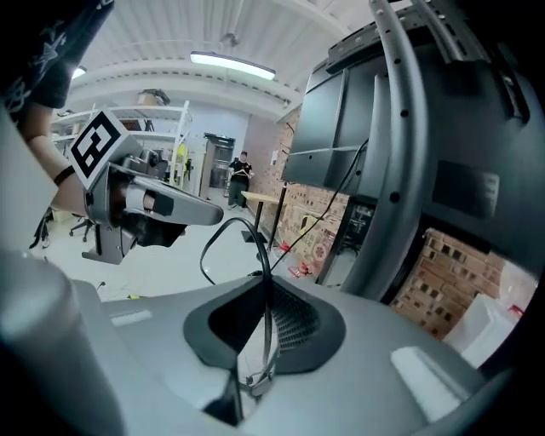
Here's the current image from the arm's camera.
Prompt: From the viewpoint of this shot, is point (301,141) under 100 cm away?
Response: yes

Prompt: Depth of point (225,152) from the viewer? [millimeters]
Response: About 4288 mm.

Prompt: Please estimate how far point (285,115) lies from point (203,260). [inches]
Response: 113.6 in or so.

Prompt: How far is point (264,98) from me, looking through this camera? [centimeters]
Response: 210.2 cm from the camera.

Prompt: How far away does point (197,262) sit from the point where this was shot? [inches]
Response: 46.9 in, roughly.

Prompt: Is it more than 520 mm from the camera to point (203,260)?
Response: yes

